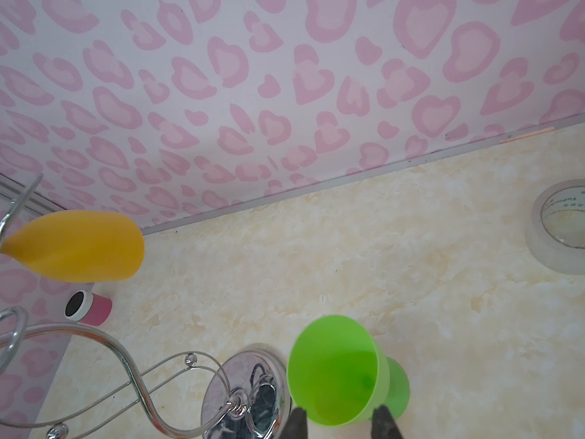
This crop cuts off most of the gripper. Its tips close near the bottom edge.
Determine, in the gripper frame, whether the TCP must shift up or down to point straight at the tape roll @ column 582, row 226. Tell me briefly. Move down.
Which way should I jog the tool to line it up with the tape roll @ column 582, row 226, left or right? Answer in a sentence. Relative to the gripper, the tape roll @ column 582, row 226 is on the right.
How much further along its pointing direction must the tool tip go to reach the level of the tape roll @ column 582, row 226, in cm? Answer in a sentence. Ignoring sideways offset, the tape roll @ column 582, row 226 is ahead of the fingertips along the tool axis by 27.9 cm.
